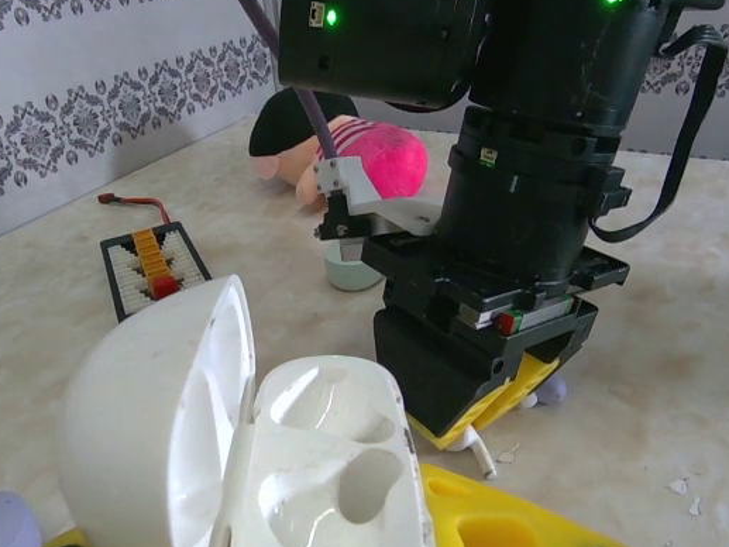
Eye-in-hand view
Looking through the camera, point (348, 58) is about 17.6 centimetres away.
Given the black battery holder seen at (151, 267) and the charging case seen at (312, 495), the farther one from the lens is the black battery holder.
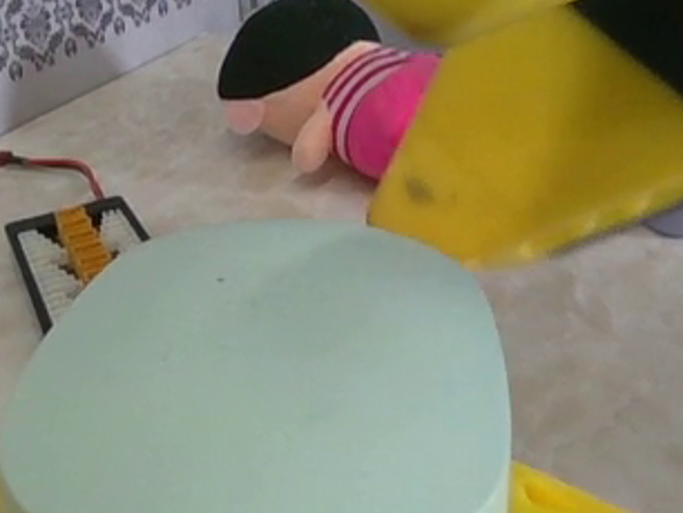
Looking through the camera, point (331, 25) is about 54.3 centimetres away.
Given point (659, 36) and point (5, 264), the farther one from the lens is point (5, 264).
